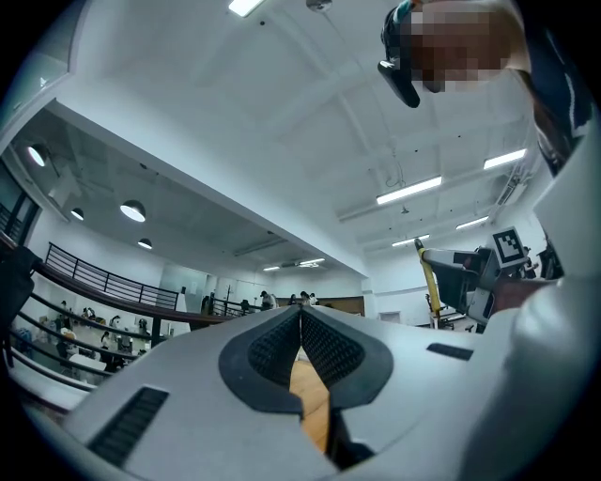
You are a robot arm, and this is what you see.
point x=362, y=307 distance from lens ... 4.97 meters
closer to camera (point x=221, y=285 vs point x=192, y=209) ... Point x=192, y=209
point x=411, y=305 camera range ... 3.96 meters
